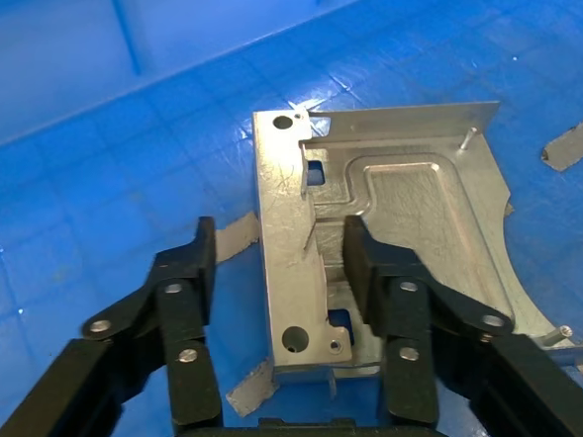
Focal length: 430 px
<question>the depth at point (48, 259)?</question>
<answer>18.8 cm</answer>
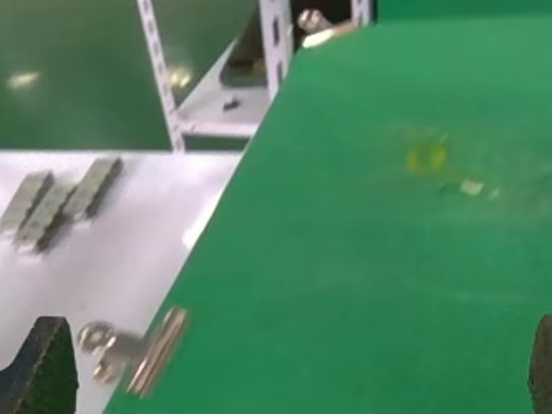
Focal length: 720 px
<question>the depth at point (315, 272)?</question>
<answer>49.7 cm</answer>
